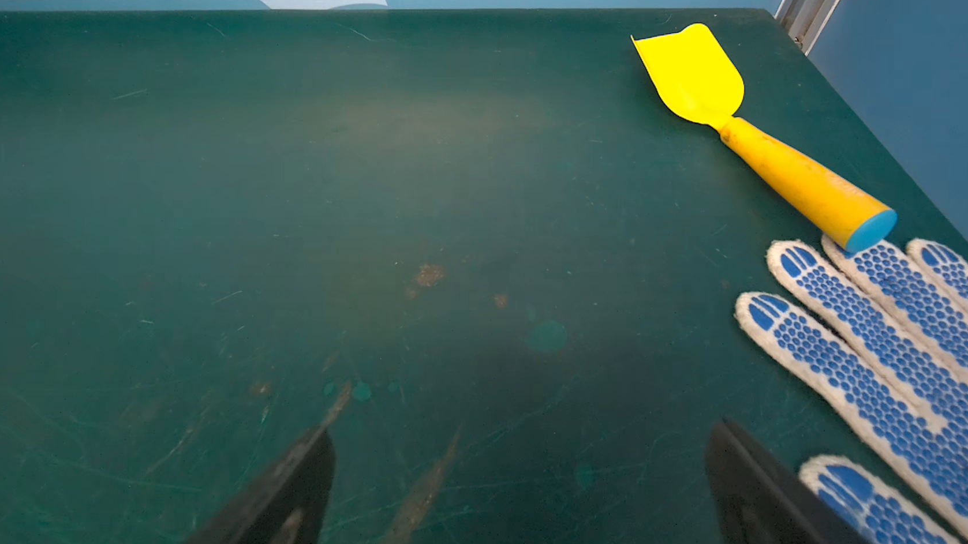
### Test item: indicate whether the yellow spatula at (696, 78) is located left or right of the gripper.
Right.

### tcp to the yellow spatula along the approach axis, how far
9.7 in.

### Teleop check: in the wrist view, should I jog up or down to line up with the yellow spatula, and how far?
2.3 in up.

